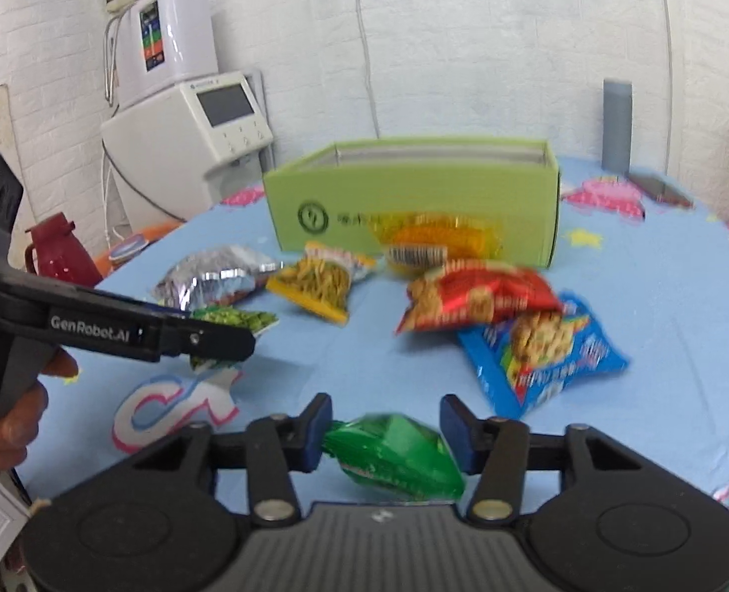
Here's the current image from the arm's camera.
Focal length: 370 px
The range from the camera to the spot at pixel (642, 375) is 183 mm.
In camera coordinates, the spot at pixel (198, 122) has a depth of 697 mm.
The spot at pixel (424, 353) appears at a camera distance of 239 mm.
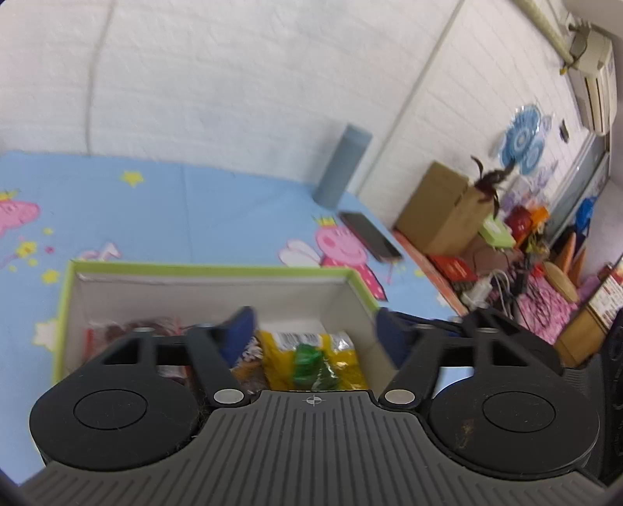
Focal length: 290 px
The range from the camera to the spot at pixel (99, 95) is 354 mm.
In camera coordinates, the spot at pixel (329, 137) has a depth of 633 mm.
The spot at pixel (301, 167) appears at a camera distance of 659 mm.
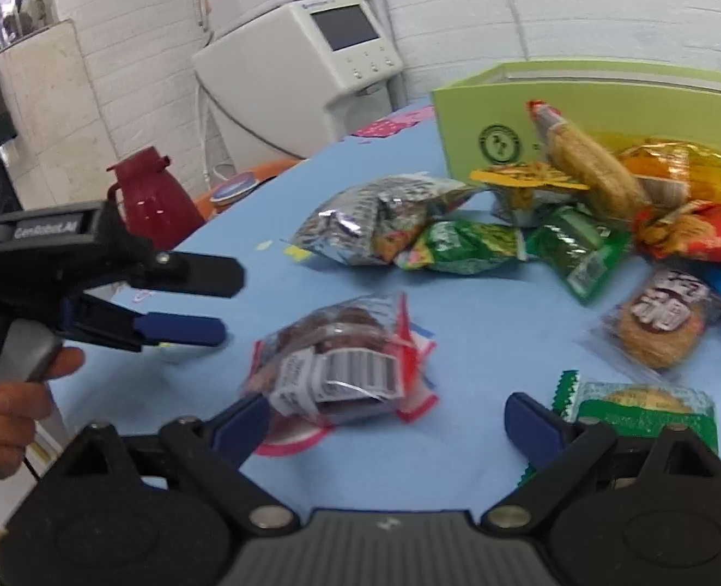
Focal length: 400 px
The range from the camera to the spot at pixel (243, 432) is 109 mm.
In camera coordinates, the spot at pixel (391, 469) has a depth of 152 mm.
The spot at pixel (156, 254) appears at a camera distance of 156 mm.
